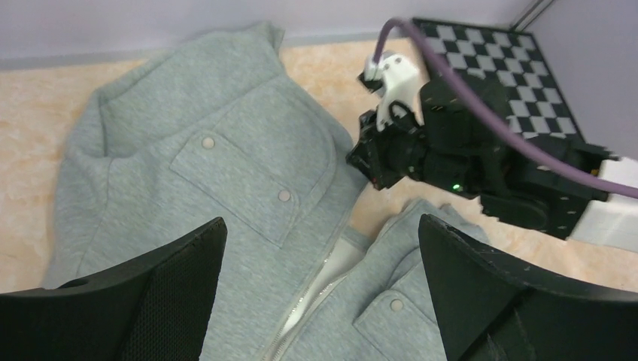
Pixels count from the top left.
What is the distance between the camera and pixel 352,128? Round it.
21 inches
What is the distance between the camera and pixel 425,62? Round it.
25 inches
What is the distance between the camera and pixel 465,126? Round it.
11 inches
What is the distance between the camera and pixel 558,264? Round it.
21 inches
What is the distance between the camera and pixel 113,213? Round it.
14 inches
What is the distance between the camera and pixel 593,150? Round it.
11 inches
